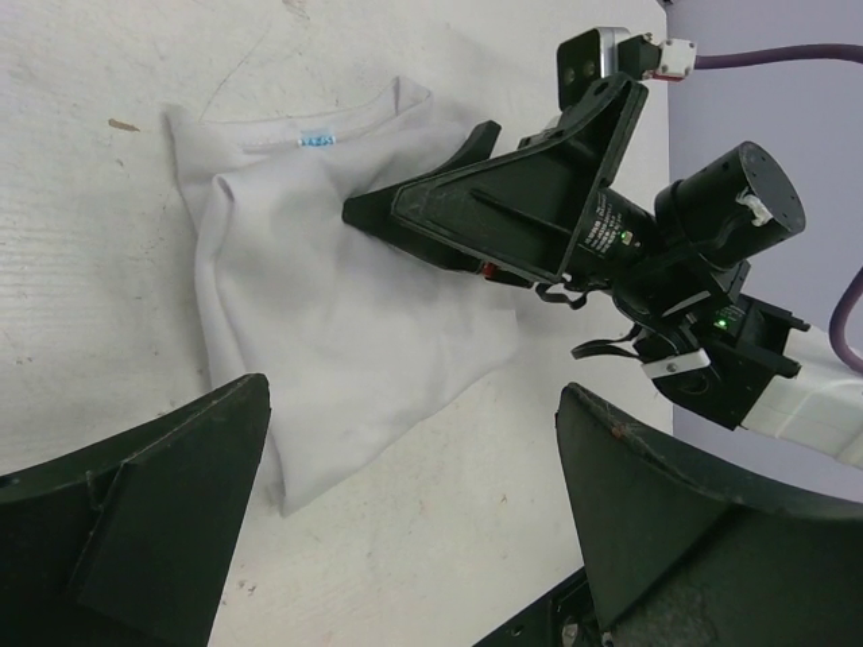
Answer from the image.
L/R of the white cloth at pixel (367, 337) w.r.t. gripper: left
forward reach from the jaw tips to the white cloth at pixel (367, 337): 4.4in
